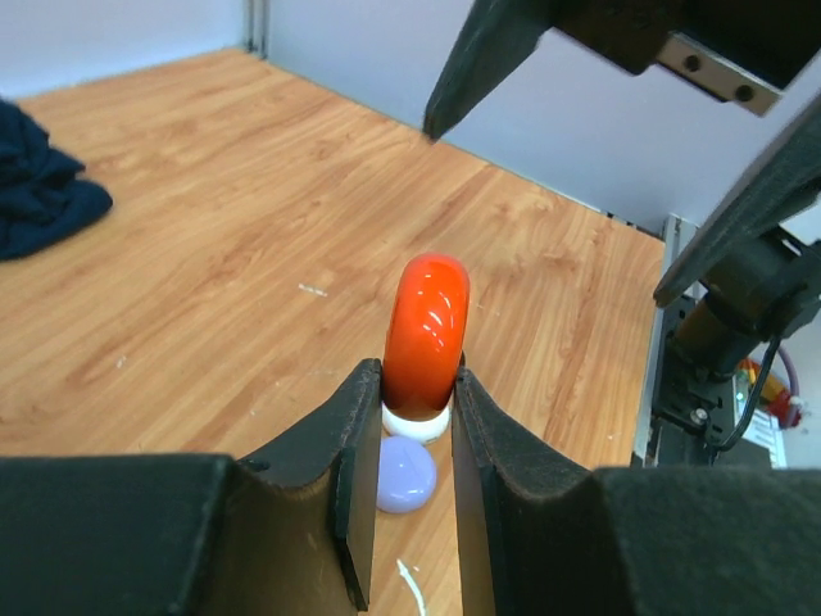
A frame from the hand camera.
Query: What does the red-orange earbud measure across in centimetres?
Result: 1.9 centimetres.
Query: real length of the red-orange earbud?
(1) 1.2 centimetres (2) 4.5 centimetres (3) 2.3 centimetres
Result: (2) 4.5 centimetres
